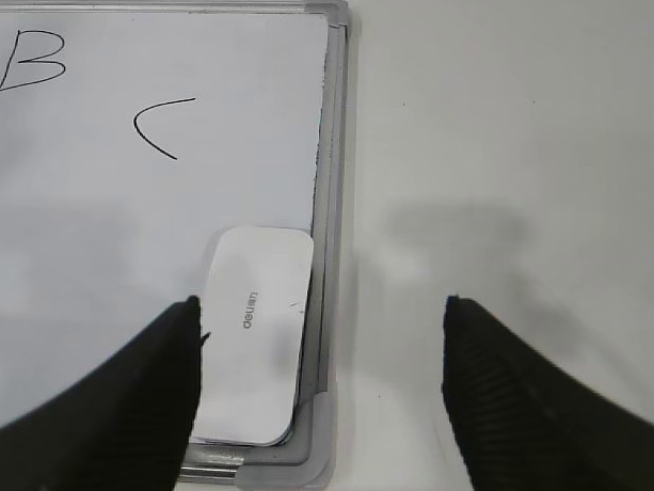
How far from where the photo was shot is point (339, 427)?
0.31 metres

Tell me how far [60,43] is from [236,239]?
32.2 centimetres

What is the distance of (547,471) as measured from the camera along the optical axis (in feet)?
0.25

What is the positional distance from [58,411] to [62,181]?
37.5cm

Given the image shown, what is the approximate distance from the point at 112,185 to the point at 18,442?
362mm

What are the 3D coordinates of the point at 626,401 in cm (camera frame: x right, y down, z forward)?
(17.5, 9.1, 31.4)

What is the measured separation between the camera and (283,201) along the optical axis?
0.39 m

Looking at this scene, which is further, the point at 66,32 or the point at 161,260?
the point at 66,32

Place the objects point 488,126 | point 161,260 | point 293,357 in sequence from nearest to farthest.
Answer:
point 293,357, point 161,260, point 488,126

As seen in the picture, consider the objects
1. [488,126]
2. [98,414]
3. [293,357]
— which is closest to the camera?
[98,414]

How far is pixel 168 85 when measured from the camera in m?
0.46

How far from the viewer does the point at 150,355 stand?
92 mm

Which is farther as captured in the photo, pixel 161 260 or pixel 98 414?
pixel 161 260

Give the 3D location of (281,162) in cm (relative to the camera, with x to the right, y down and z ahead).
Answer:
(-3.6, -6.5, 41.0)

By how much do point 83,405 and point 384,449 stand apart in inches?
9.84

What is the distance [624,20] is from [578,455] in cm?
56.9

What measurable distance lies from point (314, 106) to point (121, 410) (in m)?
0.40

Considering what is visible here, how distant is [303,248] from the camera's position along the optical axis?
0.33m

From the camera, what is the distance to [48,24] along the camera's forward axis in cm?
52.0

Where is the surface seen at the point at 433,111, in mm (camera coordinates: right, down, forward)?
(92, -116, 448)

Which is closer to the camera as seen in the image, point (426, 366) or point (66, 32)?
point (426, 366)

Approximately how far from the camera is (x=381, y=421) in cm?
31.0

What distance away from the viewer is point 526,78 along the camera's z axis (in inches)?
18.44
